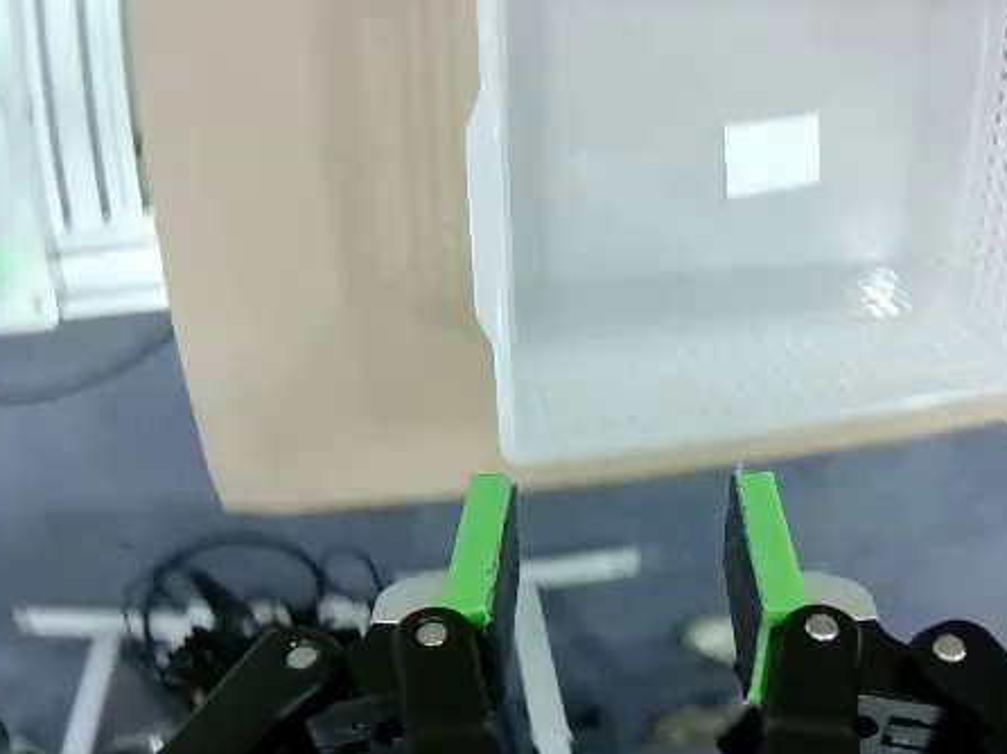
The distance from the camera to the white label is 15 in.
